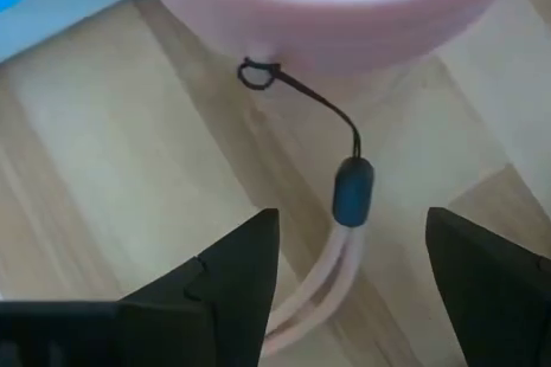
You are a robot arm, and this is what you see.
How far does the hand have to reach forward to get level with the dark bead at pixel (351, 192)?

1.0 in

